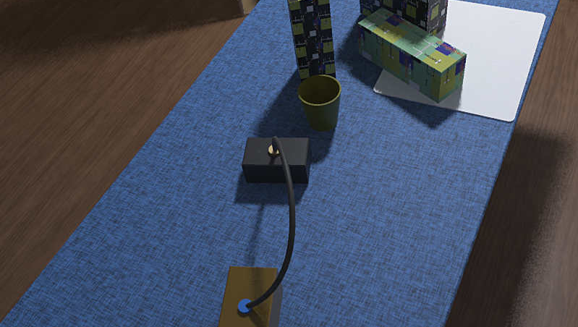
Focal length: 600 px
1. What distance separates pixel [405, 27] from the camera?
~1121 mm
2. Okay, how far behind pixel [363, 38] does pixel [73, 209] sit?
~668 mm
3. how about the box at [312, 32], is it farther than 600 mm from the camera
Yes or no?
yes
